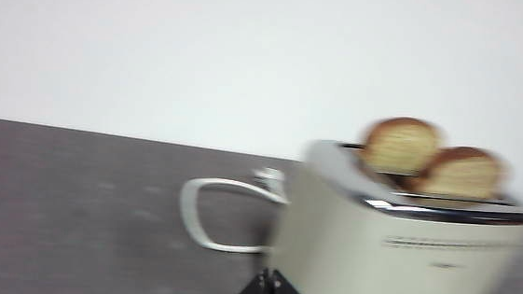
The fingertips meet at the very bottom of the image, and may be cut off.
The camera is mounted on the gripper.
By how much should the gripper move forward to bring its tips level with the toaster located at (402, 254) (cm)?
22.3 centimeters
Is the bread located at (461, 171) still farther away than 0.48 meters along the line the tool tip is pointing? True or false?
false
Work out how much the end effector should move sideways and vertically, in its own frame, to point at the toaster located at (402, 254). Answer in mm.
right 119 millimeters; down 108 millimeters
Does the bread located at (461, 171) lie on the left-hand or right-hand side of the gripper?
right
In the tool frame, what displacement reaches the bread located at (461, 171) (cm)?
right 17.8 centimeters; down 4.2 centimeters; forward 26.2 centimeters
